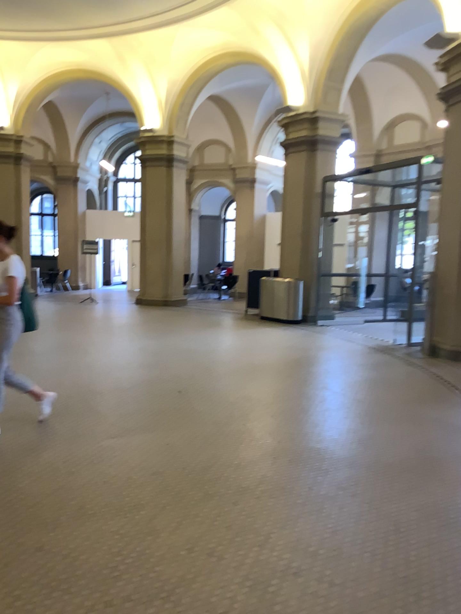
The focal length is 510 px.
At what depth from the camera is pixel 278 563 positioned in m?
2.54

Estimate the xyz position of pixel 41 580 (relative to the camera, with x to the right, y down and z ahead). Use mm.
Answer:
(-877, 1304, 2357)

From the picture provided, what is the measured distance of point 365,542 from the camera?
9.05ft

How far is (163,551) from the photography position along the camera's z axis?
2.61m

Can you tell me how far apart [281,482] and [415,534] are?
0.91 metres

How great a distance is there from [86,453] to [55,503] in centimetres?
75

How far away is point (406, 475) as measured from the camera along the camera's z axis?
3635 millimetres

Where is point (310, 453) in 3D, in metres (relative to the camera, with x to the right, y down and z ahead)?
(0.62, 1.19, 3.94)

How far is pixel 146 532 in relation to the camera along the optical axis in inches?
109

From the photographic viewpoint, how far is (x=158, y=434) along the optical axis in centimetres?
423

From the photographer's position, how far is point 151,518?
2930 millimetres

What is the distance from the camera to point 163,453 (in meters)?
3.85

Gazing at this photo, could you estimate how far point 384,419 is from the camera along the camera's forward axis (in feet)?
15.6

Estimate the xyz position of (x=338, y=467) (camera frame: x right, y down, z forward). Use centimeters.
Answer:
(80, 122, 370)
